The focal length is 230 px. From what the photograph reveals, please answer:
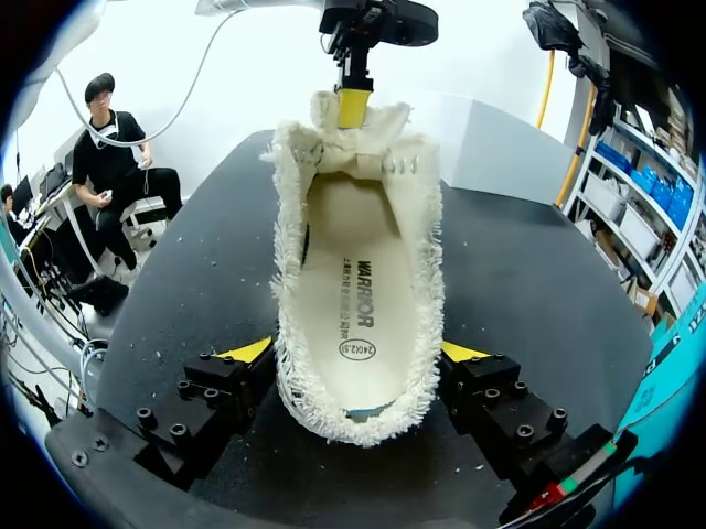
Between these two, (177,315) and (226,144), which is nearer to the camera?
(177,315)

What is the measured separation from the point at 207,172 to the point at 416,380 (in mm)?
1869

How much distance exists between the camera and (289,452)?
81mm

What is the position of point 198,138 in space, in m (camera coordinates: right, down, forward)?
(-1.102, -0.870, 1.195)

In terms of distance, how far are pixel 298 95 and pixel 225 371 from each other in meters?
1.533

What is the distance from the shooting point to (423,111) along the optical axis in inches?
14.42

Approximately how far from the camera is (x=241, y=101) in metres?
1.093

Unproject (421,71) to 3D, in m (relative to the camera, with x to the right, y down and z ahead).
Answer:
(0.422, -1.199, 1.054)

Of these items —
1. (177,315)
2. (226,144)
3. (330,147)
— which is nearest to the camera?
(177,315)

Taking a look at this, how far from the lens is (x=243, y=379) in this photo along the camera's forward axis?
0.070m

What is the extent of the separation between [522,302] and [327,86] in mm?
1487

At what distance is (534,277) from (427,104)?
0.347 metres

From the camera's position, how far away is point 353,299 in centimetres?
12.6

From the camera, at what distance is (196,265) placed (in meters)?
0.163

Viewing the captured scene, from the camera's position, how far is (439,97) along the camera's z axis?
30.0 centimetres

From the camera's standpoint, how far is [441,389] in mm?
87

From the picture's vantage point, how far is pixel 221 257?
17.2cm

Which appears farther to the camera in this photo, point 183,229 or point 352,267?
point 183,229

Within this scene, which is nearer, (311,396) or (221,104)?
(311,396)

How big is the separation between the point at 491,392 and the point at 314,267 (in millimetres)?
112

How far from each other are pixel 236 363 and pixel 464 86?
5.758 ft

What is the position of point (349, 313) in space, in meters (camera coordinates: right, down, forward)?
(-0.003, 0.027, 0.120)

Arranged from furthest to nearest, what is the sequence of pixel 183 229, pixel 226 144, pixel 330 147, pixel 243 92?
1. pixel 226 144
2. pixel 243 92
3. pixel 183 229
4. pixel 330 147
